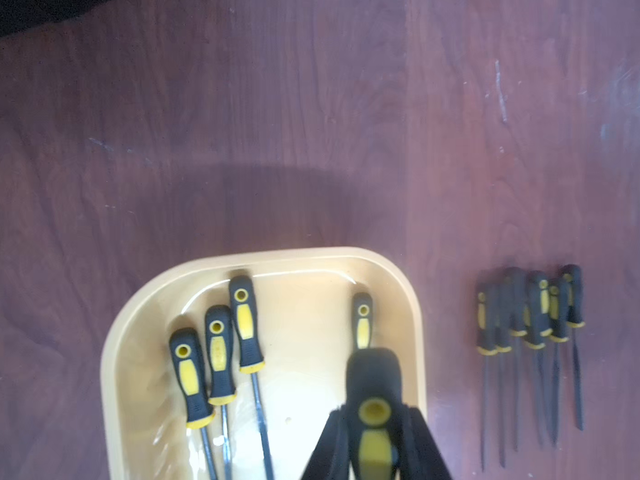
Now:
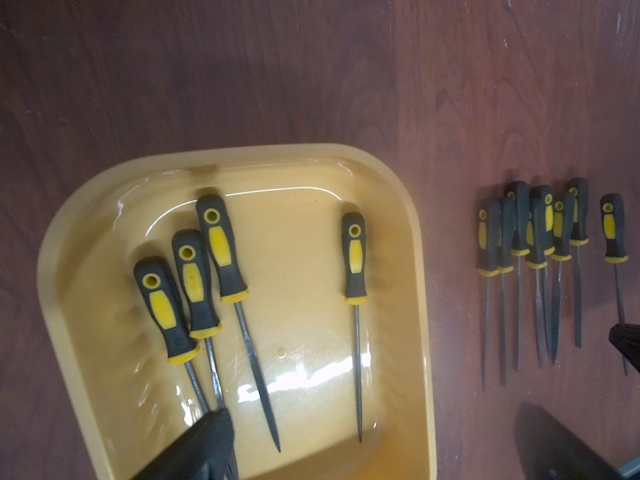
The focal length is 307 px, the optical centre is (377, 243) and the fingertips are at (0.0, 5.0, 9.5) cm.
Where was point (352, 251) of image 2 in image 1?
[360, 329]
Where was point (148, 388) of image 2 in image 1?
[166, 449]
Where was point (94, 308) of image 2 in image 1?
[135, 375]
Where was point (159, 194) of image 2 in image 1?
[200, 276]
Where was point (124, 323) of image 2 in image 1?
[155, 391]
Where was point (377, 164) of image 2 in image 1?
[384, 262]
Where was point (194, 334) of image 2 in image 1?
[212, 400]
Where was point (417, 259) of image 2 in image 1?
[418, 345]
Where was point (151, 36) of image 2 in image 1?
[209, 148]
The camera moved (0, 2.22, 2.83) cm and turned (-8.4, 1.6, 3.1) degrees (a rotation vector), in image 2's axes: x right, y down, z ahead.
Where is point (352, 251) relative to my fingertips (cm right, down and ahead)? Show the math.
Same point in image 1: (360, 329)
Lens distortion: small, but non-square pixels can throw off triangulation
Depth by eye ≈ 21.2 cm
Right of the camera = (x − centre x) × depth / focal length = (352 − 377) × 21.2 / 307 = -1.7 cm
Down from the camera = (y − centre y) × depth / focal length = (251 − 243) × 21.2 / 307 = 0.6 cm
From the fingertips = (right, down, depth) − fingertips = (-1.7, 0.6, 21.2) − (0.0, 5.0, 9.5) = (-1.7, -4.4, 11.7) cm
Is that point where the fingertips would close? no
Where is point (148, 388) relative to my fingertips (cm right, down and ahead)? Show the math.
Same point in image 1: (166, 449)
Lens distortion: small
Corrected for the turn = (166, 449) rotated by (8.4, -1.6, -3.1) degrees = (181, 402)
Shift in x = 181 − 148 = 33 px
Pixels from centre = 181 − 377 = -196 px
Depth = (focal length × move right − pixels from centre × move ahead) / shift = (307 × 0 − (-196) × 2.83) / 33 = (0 − (-554.68)) / 33 = 554.68 / 33 = 16.8 cm
Right of the camera ≈ -12.6 cm
Down from the camera ≈ 7.5 cm
From the fingertips = (right, down, depth) − fingertips = (-12.6, 7.5, 16.8) − (0.0, 5.0, 9.5) = (-12.6, 2.5, 7.3) cm
Is that point where the fingertips would close? no
